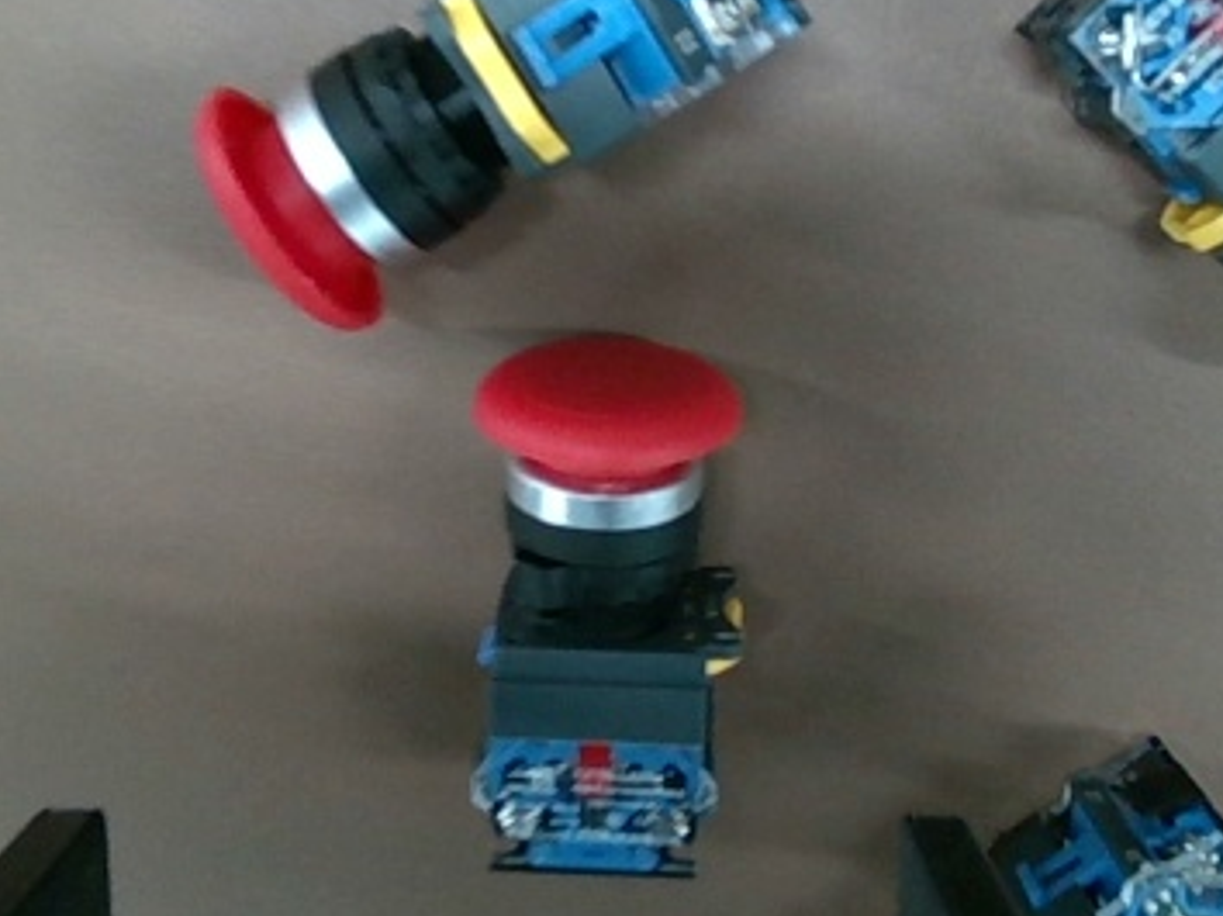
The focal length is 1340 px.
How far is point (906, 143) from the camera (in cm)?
20.3
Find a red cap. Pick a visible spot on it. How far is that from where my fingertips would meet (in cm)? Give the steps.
Where the fingertips would meet: at (507, 843), depth: about 16.4 cm
Red cap: at (291, 236), depth: about 17.6 cm
Forward = object depth - fingertip depth = 17.6 - 16.4 = 1.2 cm
Right of the fingertips: about -2.9 cm
Down from the fingertips: about -7.5 cm
Distance = sqrt(forward^2 + right^2 + down^2) = sqrt(1.2^2 + (-2.9)^2 + (-7.5)^2) = 8.1 cm
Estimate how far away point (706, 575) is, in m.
0.215
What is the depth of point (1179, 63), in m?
0.172
